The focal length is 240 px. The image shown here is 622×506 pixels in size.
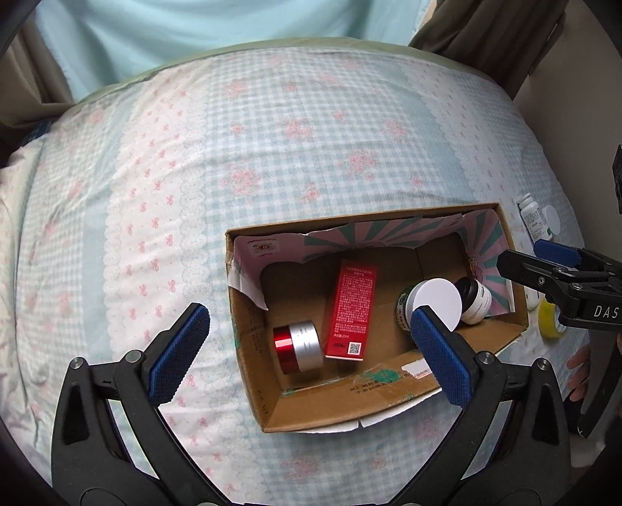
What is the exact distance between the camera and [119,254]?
0.258m

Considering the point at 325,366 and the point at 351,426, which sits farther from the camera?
the point at 325,366

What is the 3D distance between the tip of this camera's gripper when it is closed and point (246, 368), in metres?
0.083

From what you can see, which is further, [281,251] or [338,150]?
[338,150]

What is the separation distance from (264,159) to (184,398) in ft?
1.102

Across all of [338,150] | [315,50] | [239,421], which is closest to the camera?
[239,421]

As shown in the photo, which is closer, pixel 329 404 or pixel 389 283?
pixel 329 404

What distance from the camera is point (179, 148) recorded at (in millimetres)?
315

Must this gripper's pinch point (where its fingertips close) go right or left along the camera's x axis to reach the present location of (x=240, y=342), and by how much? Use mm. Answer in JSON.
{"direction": "left", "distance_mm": 52}

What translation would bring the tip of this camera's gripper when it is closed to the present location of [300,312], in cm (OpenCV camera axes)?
(-1.1, 4.8, 12.9)

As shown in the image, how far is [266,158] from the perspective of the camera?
0.318 m

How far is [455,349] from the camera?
72 millimetres

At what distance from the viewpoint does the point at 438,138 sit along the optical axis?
0.365m

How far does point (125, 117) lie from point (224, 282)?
40.8 centimetres

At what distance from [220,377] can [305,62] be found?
1.820ft

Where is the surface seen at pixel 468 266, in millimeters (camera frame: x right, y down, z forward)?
(229, 40, 293)

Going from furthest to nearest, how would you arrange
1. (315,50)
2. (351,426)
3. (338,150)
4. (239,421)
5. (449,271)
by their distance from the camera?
(315,50), (338,150), (449,271), (239,421), (351,426)

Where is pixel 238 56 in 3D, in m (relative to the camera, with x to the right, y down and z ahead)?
(-0.154, -0.390, 0.388)

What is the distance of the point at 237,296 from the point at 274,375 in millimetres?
107

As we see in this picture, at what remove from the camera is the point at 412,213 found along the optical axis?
0.683ft

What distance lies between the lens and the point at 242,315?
18.0 cm

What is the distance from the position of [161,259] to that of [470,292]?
15.23 inches

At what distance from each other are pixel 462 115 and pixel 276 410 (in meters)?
0.608

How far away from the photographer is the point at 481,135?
38.9cm

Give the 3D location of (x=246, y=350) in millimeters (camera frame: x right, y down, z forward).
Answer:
(-50, 87, 167)

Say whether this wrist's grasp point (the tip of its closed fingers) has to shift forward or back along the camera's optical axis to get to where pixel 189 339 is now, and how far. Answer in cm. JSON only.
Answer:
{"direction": "back", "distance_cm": 4.1}

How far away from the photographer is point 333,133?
0.341 meters
